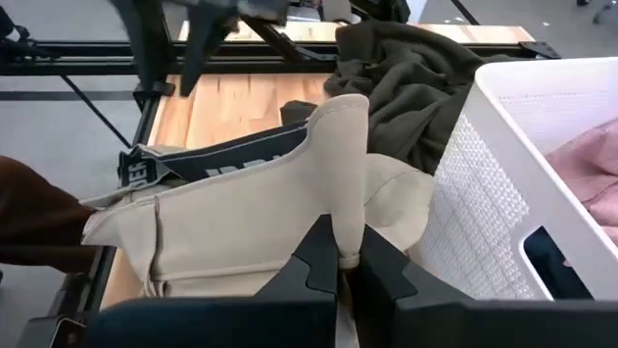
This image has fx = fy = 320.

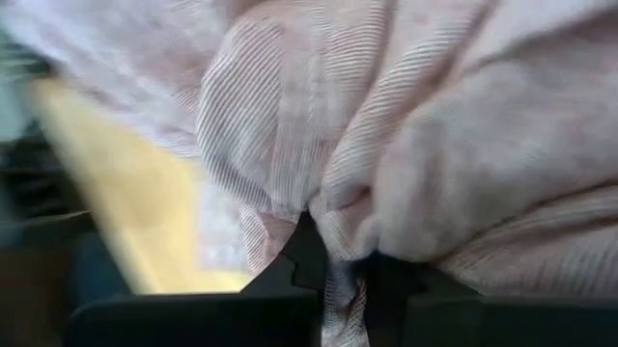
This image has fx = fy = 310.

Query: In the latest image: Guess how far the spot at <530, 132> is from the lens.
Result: 0.087 metres
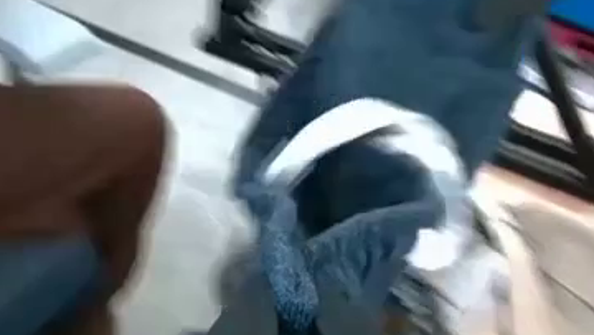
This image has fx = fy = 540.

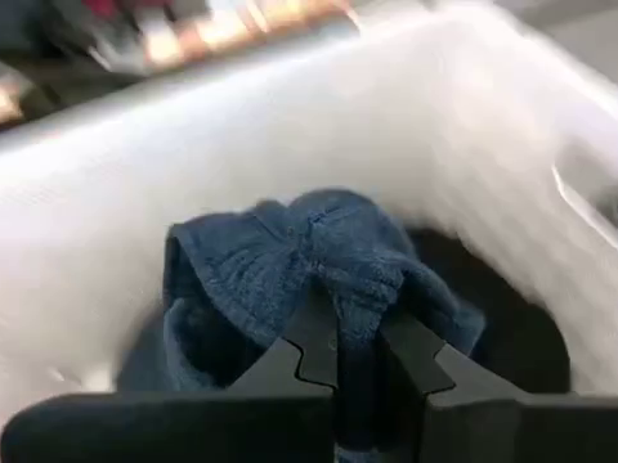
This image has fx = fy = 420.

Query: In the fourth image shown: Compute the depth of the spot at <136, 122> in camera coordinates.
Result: 0.221 metres
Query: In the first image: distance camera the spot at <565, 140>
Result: 0.282 metres
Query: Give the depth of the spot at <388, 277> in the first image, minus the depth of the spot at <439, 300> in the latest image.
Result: -0.034 metres
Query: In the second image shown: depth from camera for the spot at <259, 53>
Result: 0.113 metres
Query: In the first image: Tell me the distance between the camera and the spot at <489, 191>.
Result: 0.205 metres
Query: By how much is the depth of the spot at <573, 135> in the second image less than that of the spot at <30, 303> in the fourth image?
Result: 0.171 metres
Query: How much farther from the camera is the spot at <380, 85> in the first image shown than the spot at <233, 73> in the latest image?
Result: 0.211 metres
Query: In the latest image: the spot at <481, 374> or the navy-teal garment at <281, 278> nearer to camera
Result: the spot at <481, 374>
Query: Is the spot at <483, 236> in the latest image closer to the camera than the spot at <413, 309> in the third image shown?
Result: yes
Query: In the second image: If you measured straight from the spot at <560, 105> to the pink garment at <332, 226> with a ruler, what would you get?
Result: 0.073 metres
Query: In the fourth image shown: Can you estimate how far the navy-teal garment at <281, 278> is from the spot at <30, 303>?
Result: 0.227 metres
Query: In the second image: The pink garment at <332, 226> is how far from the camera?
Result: 0.097 metres
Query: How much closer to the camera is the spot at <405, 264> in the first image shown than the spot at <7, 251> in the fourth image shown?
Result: 0.159 metres
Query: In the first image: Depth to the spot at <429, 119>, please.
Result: 0.363 metres
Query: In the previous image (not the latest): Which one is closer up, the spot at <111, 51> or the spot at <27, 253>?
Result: the spot at <27, 253>
